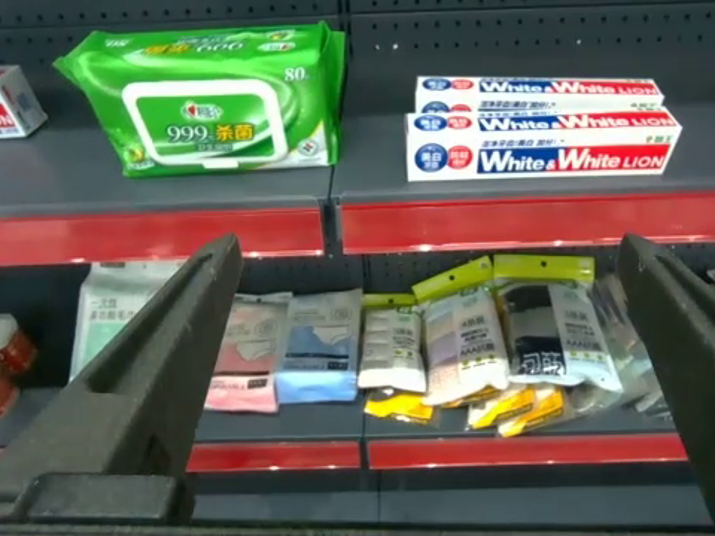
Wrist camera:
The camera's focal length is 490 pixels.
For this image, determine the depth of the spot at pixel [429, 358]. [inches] 31.0 in
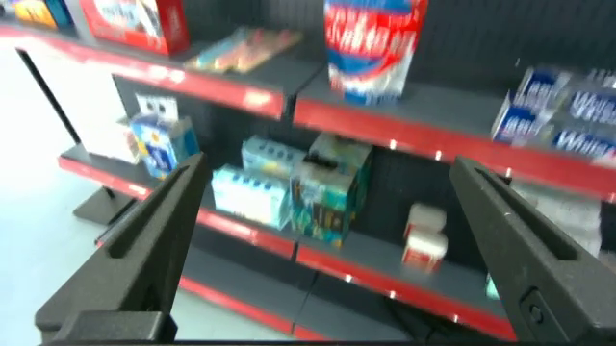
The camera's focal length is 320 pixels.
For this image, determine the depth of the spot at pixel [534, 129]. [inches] 16.0 in
